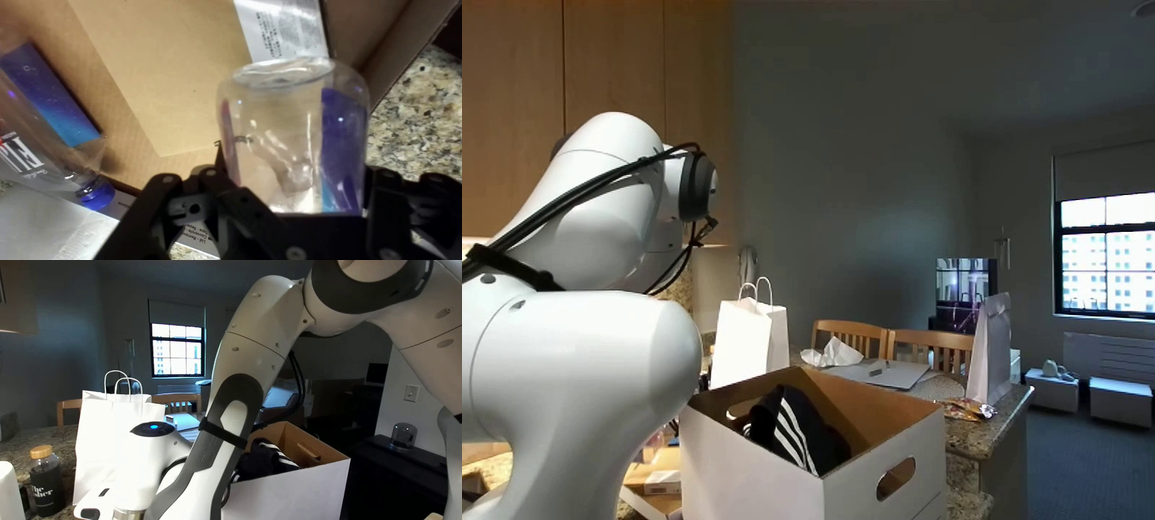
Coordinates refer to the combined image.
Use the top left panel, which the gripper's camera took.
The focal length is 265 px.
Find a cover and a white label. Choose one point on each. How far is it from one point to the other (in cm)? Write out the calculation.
Cover: at (83, 65), depth ≈ 23.8 cm
White label: at (285, 28), depth ≈ 17.5 cm
Difference in the image plane ≈ 16.9 cm
Depth difference = 23.8 - 17.5 = 6.3 cm
Distance = √(difference in the image plane² + depth difference²) = √(16.9² + 6.3²) = 18.0 cm
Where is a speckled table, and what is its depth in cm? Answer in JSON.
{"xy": [414, 126], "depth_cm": 23.0}
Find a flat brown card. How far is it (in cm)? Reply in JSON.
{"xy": [173, 72], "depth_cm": 20.0}
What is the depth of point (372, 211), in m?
0.090
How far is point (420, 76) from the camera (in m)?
0.207
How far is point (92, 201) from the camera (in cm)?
26.9
